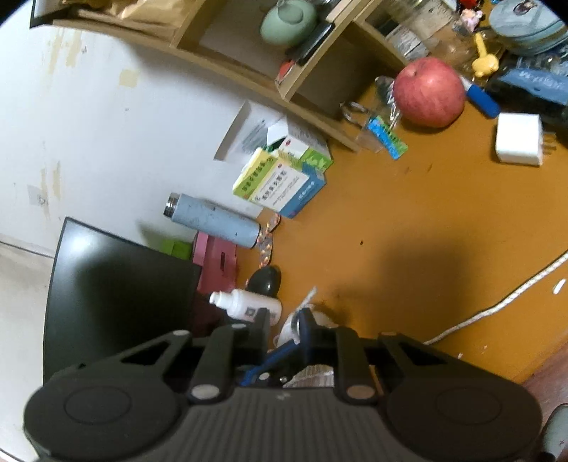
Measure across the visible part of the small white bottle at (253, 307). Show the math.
Real size ≈ 11.2 cm
Edge pixels: (210, 296), (280, 315)
Size in the image = √((280 − 210)² + (315 − 296)²) = 73 px
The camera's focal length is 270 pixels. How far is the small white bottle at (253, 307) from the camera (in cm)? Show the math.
Depth = focal length × real size / size in the image = 270 × 11.2 / 73 = 41.4 cm
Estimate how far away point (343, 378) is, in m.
0.06
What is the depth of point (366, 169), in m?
0.34
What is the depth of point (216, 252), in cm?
66.7
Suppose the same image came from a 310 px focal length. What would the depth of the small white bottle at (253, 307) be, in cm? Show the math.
Depth = focal length × real size / size in the image = 310 × 11.2 / 73 = 47.6 cm
